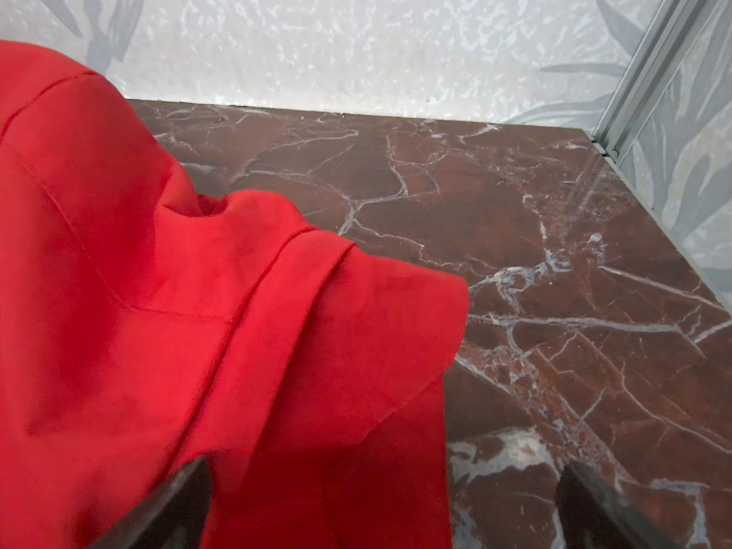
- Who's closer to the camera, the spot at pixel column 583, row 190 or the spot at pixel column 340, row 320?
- The spot at pixel column 340, row 320 is in front.
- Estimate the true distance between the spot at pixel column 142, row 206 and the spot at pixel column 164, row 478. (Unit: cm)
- It's about 9.7 cm.
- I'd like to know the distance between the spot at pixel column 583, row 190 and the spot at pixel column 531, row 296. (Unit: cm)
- Around 15.0 cm.
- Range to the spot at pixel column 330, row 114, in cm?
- Close to 38.1 cm.
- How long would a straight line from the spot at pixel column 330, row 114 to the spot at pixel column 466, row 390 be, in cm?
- ~30.5 cm
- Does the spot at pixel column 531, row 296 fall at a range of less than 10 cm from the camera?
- Nope.
